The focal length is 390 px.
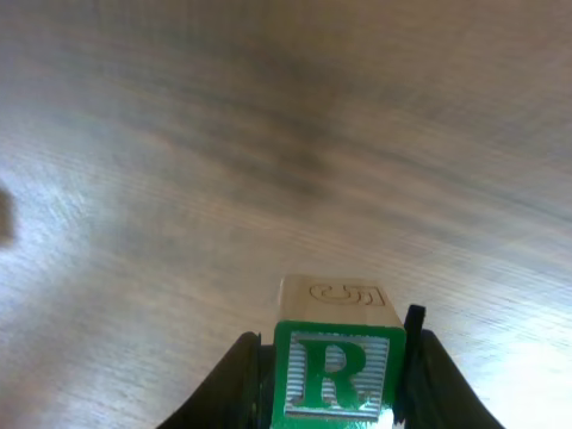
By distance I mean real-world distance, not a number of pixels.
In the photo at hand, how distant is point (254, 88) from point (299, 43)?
2.3cm

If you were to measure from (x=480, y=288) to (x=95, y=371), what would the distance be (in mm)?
204

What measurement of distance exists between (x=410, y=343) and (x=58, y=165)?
0.552 ft

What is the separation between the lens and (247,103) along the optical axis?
0.485ft

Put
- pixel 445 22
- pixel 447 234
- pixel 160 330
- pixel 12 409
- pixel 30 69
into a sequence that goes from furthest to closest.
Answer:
pixel 12 409 > pixel 160 330 > pixel 30 69 > pixel 447 234 > pixel 445 22

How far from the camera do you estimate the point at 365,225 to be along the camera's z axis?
0.501 ft

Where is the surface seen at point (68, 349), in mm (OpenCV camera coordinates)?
(-119, 74, 220)

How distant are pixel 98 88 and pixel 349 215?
11.4 centimetres

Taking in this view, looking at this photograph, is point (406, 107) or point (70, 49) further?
point (70, 49)

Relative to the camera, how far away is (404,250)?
0.152m

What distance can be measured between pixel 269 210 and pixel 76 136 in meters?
0.089

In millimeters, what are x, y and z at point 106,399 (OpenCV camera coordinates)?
(-102, 106, 227)

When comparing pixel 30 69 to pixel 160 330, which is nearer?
pixel 30 69

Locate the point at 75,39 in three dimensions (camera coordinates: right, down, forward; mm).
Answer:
(-82, -68, 157)

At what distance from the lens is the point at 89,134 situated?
6.67 inches

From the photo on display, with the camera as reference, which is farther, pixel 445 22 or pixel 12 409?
pixel 12 409

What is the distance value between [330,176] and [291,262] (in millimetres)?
42

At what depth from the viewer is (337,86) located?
0.451ft

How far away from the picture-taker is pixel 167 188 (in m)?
0.169

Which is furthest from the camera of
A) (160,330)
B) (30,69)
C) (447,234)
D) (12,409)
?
(12,409)

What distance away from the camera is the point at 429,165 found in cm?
13.9

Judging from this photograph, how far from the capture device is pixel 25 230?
0.197 metres

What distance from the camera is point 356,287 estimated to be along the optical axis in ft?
0.330
